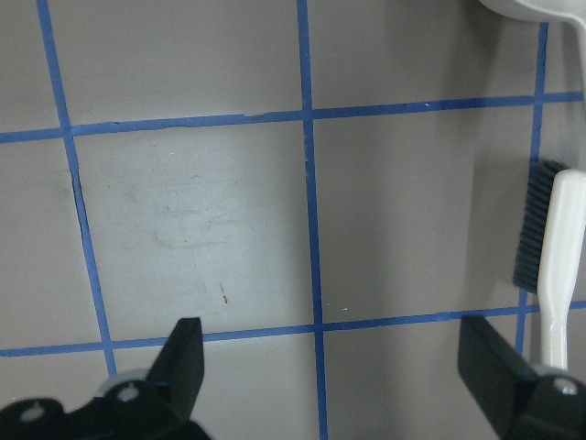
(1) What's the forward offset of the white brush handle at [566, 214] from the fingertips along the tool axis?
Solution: 0.27 m.
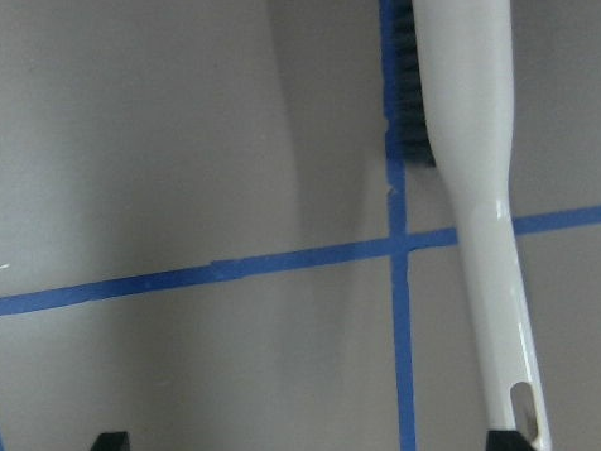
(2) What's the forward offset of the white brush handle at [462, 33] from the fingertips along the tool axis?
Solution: 0.11 m.
